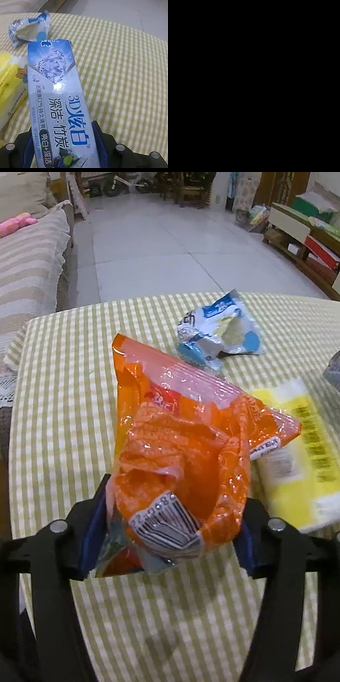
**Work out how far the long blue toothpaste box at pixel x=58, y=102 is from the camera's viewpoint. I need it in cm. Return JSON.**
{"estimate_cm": 9.3}

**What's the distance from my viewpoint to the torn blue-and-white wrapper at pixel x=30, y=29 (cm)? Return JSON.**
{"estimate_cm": 20.8}

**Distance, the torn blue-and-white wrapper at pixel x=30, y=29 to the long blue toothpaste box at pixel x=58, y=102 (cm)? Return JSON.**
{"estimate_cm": 18.6}

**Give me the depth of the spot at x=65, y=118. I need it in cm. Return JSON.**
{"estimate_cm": 8.8}

